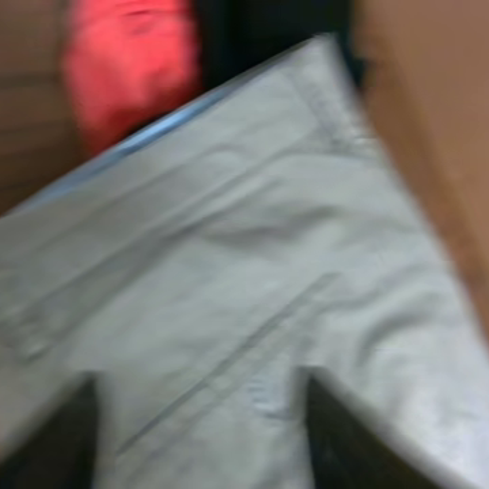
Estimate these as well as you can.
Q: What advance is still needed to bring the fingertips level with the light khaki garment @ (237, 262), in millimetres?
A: Roughly 116mm ahead of the tips.
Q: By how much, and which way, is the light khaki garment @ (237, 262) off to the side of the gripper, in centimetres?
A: My estimate is 1.8cm right.
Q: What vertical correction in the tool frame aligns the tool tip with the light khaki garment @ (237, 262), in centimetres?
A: It's 2.5cm down in the gripper's frame.
